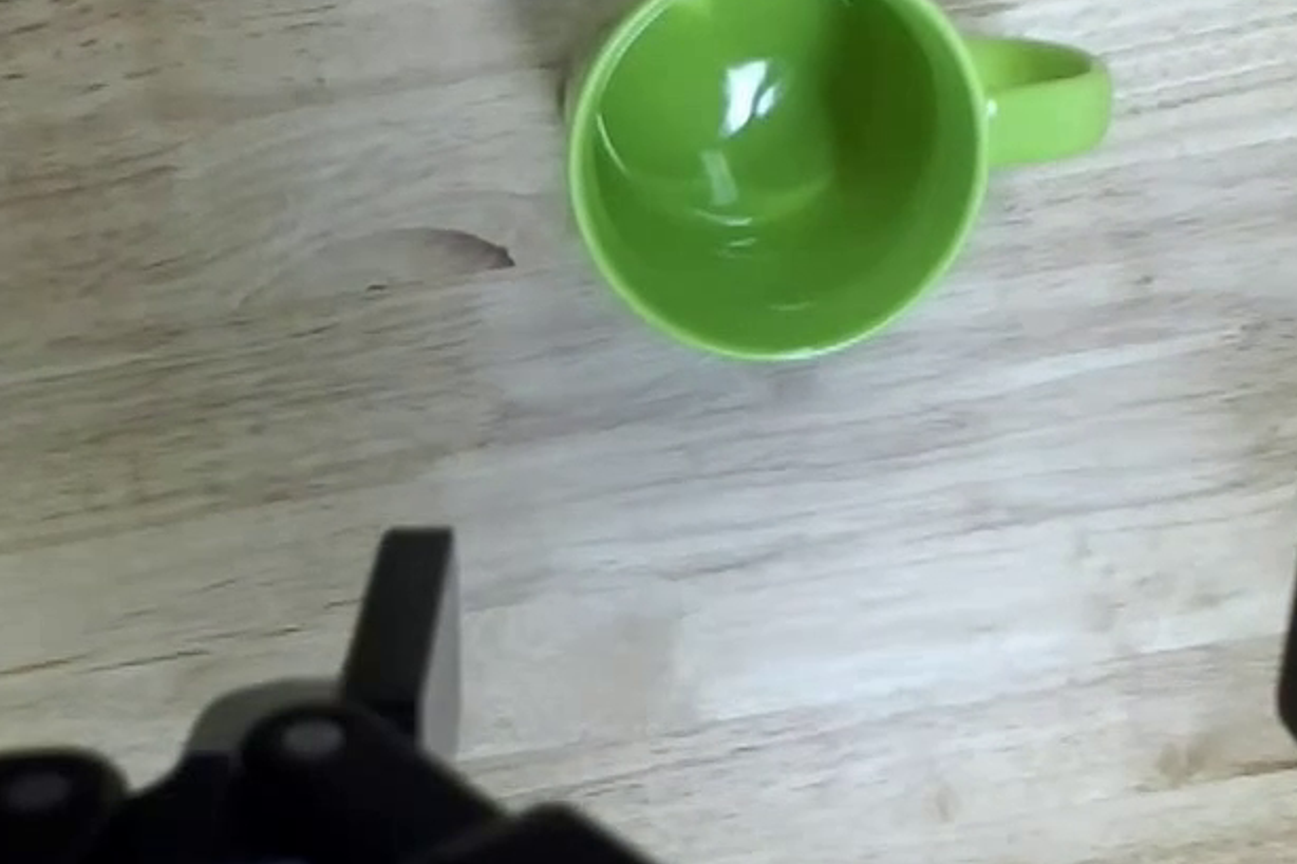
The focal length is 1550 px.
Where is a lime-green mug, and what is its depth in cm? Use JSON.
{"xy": [795, 117], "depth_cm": 39.7}
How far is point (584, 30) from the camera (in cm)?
39.4
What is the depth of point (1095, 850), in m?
0.498
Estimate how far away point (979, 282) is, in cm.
42.2
